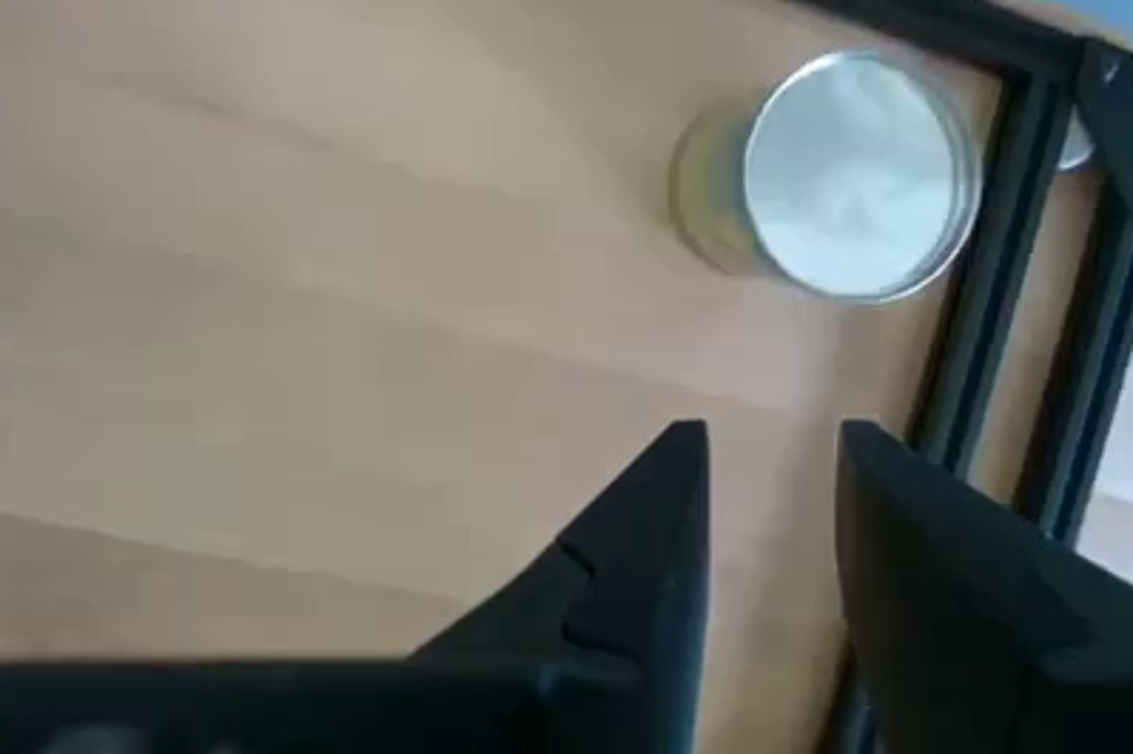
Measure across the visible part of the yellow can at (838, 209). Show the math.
Real span ~ 6.4 cm
Edge pixels: (774, 89), (887, 300)
Span in pixels = sqrt((887 - 774)**2 + (300 - 89)**2) = 239 px
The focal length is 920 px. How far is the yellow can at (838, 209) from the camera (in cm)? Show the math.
Depth = focal length * real span / span in pixels = 920 * 6.4 / 239 = 24.6 cm
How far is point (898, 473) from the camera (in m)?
0.089
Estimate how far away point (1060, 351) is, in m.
0.354
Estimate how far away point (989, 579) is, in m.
0.069
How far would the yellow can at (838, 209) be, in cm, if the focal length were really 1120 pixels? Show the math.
Depth = focal length * real span / span in pixels = 1120 * 6.4 / 239 = 30.0 cm
